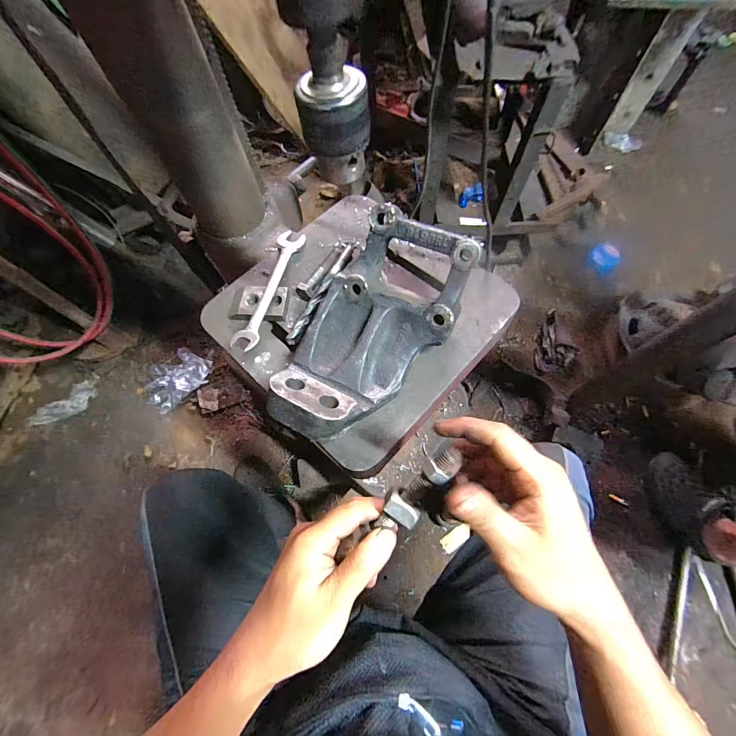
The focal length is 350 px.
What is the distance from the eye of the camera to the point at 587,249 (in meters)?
1.26

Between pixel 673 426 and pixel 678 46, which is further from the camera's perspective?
pixel 678 46

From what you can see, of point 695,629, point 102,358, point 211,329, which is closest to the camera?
point 211,329

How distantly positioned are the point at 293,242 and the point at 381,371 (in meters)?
0.24

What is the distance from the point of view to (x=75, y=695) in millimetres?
848

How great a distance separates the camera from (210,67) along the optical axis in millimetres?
375

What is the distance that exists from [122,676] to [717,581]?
1524 millimetres

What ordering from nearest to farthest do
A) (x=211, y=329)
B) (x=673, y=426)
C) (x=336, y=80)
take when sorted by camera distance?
(x=336, y=80) < (x=211, y=329) < (x=673, y=426)

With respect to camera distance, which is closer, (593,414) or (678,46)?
(593,414)

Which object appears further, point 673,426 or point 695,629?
point 673,426

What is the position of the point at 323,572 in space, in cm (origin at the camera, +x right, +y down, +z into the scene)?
(-3.1, 14.1, 23.9)

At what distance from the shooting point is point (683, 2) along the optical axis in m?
1.09

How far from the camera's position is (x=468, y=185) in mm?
1425

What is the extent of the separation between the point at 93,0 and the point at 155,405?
3.427 ft

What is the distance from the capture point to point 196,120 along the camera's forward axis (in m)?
0.37

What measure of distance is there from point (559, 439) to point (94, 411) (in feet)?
4.67

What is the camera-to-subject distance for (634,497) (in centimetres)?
95.9

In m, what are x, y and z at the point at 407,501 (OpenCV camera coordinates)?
(0.028, 0.095, 0.247)

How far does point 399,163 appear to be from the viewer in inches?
49.94

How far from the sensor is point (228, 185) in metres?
0.45

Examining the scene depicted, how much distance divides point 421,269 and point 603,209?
139.9cm

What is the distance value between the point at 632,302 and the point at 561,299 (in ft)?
0.70

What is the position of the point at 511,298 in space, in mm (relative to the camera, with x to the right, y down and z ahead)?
(177, -86, 429)
